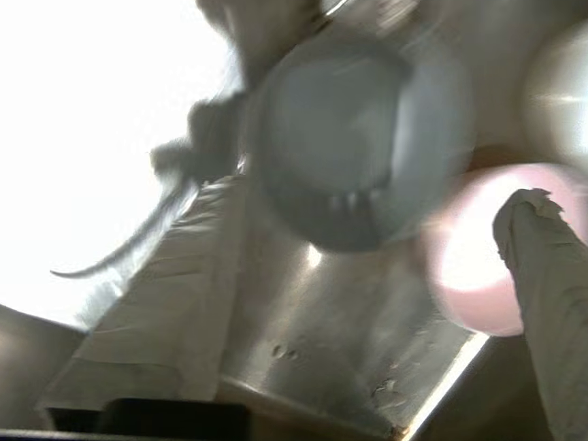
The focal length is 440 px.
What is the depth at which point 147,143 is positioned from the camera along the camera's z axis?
0.921 ft

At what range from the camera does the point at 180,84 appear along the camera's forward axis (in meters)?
0.274

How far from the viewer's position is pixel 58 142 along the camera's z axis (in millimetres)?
264

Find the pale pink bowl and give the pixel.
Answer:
(476, 251)

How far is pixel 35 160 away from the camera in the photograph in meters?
0.258
